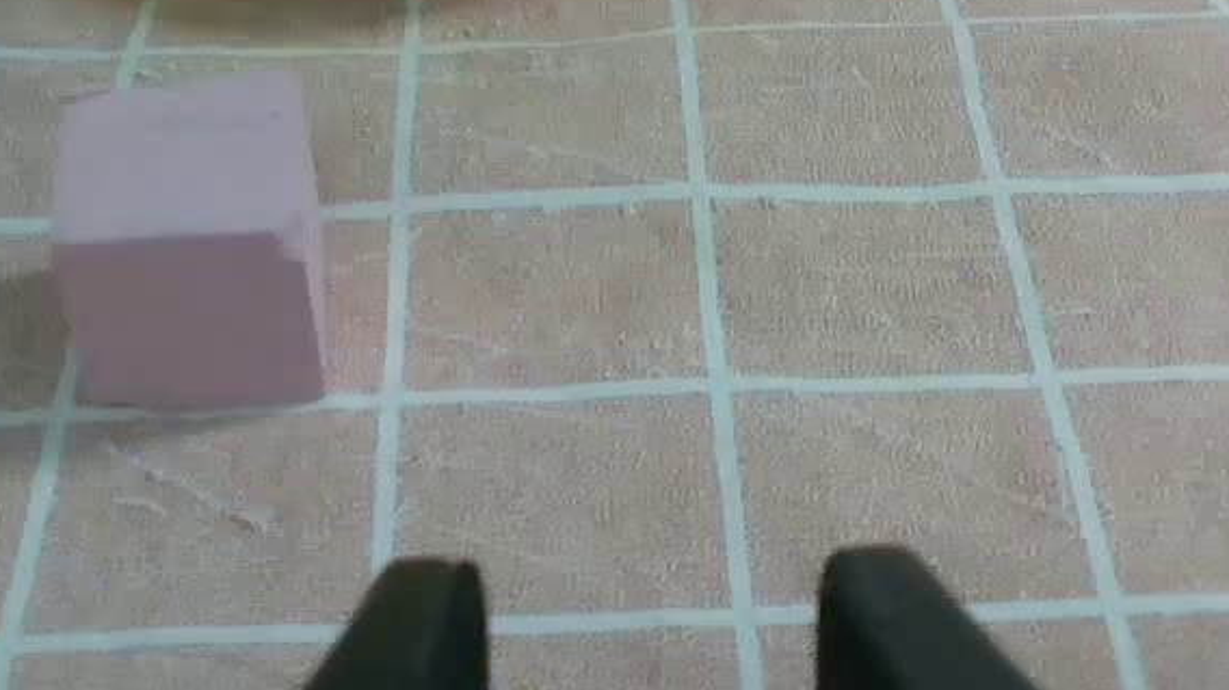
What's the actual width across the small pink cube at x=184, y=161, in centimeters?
Around 3.6 cm, I'd say.
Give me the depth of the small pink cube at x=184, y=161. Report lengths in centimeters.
I'd say 27.4 cm.
